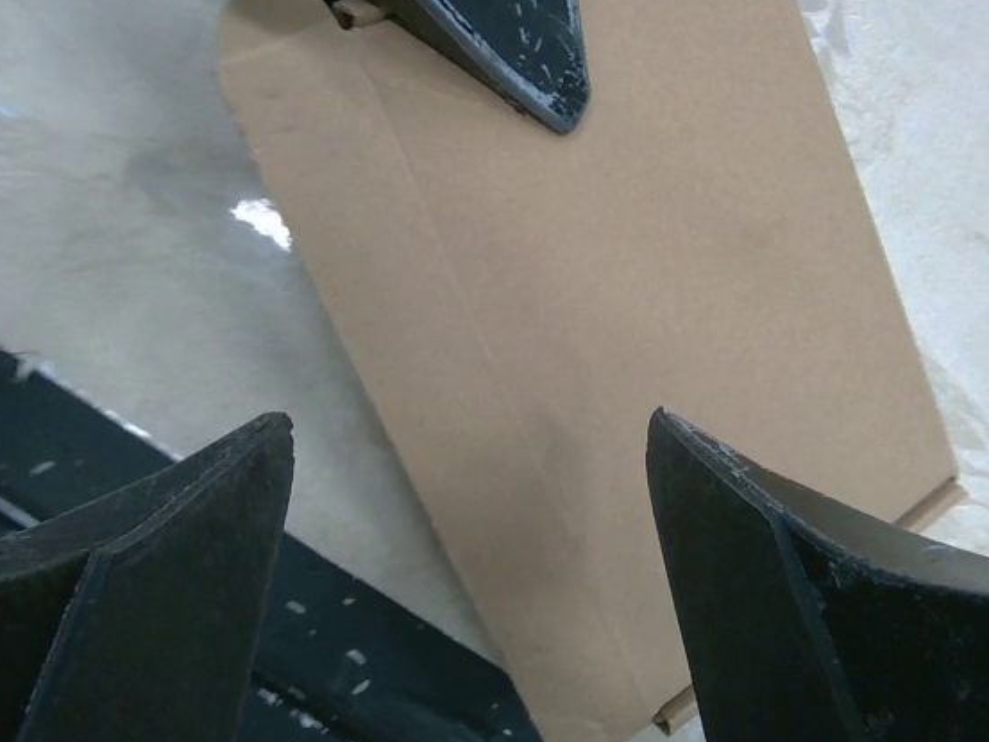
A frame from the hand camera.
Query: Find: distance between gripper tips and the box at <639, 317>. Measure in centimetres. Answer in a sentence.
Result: The separation between the fingertips and the box at <639, 317> measures 7 centimetres.
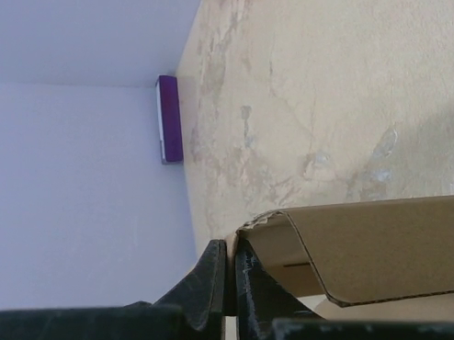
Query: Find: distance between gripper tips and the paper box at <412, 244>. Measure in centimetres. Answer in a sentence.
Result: The separation between the fingertips and the paper box at <412, 244> measures 7 centimetres.
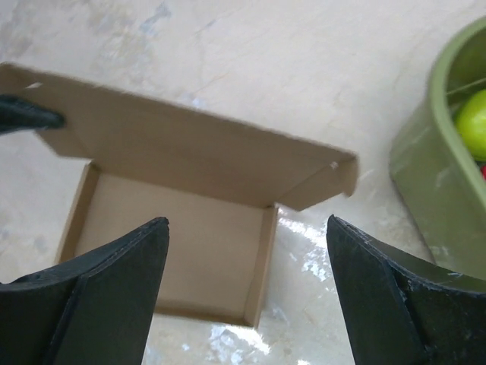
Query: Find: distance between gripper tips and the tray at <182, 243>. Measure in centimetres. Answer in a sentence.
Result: The separation between the fingertips and the tray at <182, 243> measures 21 centimetres.
